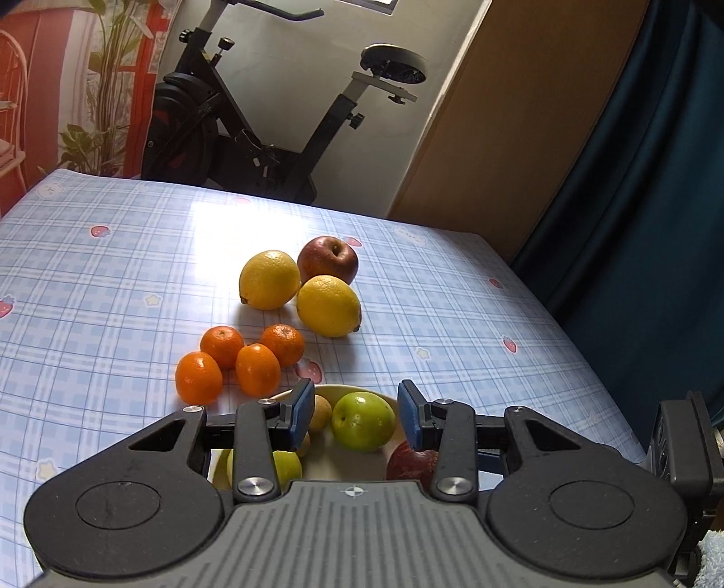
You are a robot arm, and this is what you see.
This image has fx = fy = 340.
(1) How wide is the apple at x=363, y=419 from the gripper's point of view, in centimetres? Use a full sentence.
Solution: Edge to edge, the apple at x=363, y=419 spans 4.7 cm.
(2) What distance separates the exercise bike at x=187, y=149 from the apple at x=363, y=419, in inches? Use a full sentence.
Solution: The segment joining the exercise bike at x=187, y=149 and the apple at x=363, y=419 has a length of 45.8 in.
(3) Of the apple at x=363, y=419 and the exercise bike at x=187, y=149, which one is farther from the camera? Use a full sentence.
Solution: Of the exercise bike at x=187, y=149 and the apple at x=363, y=419, the camera is farther from the exercise bike.
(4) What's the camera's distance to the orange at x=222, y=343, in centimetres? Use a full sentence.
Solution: Looking through the camera, the orange at x=222, y=343 is about 25.3 cm away.
